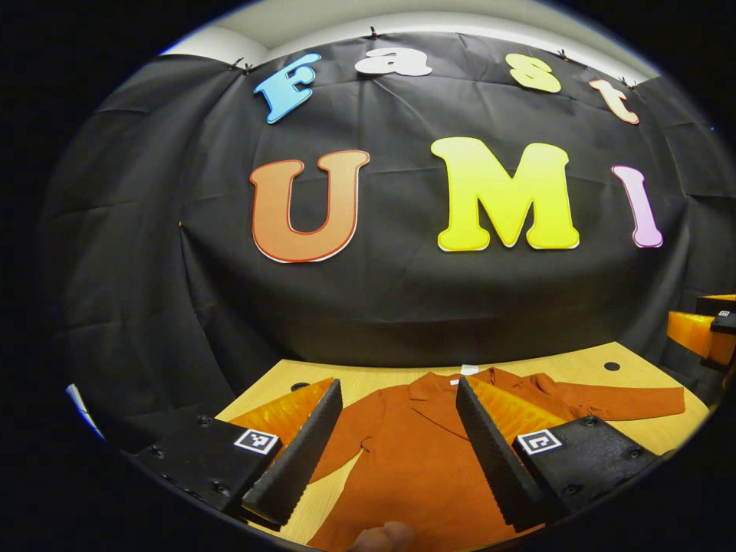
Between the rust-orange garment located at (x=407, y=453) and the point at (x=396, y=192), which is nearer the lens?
It's the rust-orange garment located at (x=407, y=453).
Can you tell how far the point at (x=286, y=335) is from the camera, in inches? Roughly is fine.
Close to 26in.
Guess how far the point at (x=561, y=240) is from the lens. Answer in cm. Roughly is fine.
That's 42cm.
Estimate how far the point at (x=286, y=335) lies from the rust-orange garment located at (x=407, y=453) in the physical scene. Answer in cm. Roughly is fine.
About 47cm apart.
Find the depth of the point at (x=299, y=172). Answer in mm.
Maybe 551mm.
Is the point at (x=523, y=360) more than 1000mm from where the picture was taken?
No
